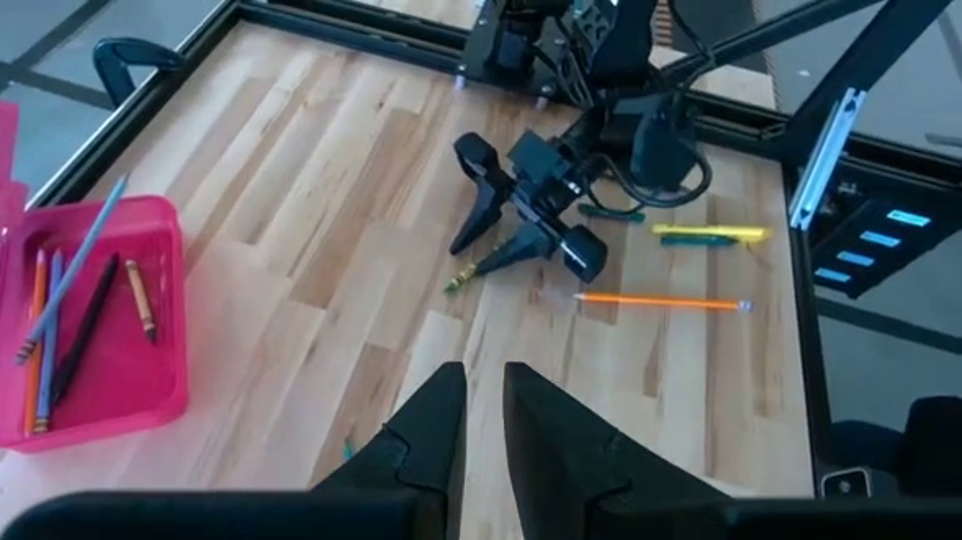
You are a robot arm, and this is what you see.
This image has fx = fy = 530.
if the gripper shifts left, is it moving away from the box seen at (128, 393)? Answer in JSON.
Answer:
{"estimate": false}
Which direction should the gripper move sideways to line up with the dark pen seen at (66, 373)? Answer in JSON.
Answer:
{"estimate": "left"}
